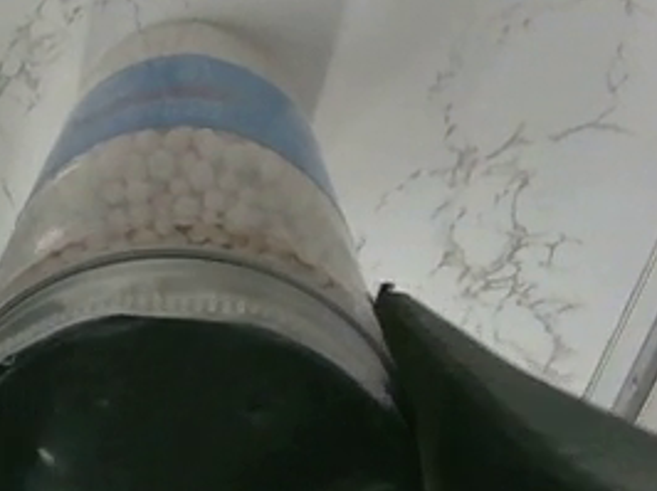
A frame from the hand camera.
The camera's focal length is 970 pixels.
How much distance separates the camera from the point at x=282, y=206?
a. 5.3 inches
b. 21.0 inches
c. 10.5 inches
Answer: a
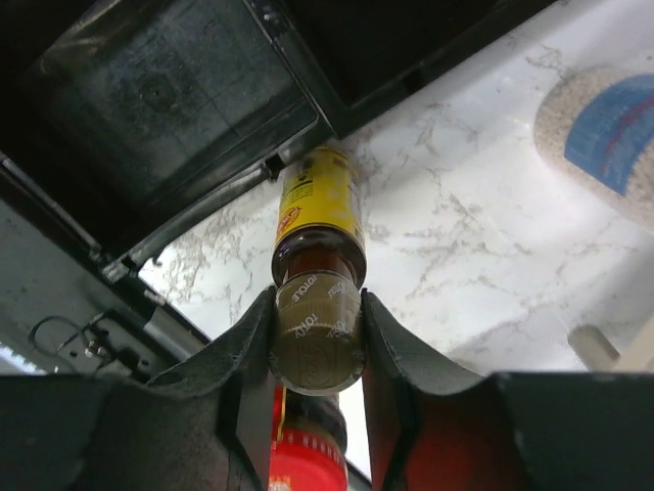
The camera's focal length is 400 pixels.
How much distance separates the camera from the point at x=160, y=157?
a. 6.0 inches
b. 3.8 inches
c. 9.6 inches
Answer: c
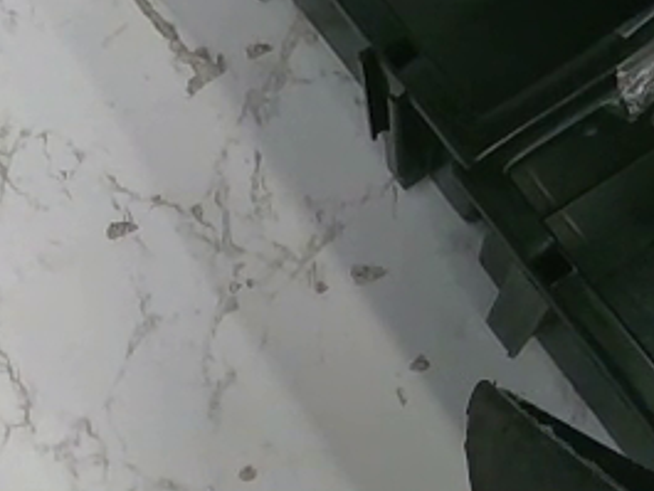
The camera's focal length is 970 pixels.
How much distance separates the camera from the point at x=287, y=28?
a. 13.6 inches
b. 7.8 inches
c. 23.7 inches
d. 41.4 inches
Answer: a
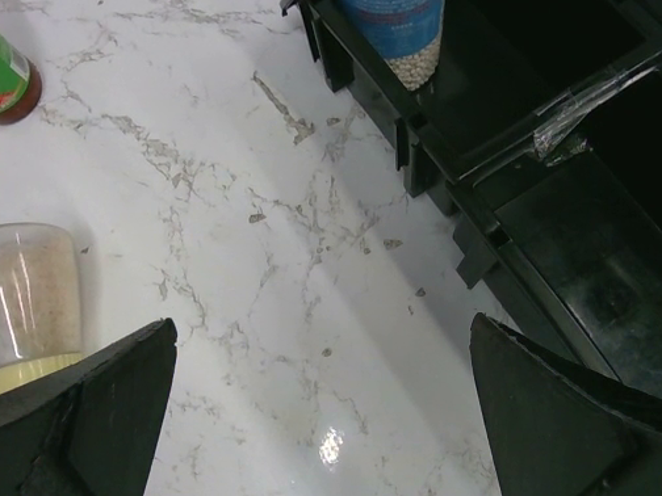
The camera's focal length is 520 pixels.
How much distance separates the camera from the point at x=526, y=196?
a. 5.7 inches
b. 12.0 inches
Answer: b
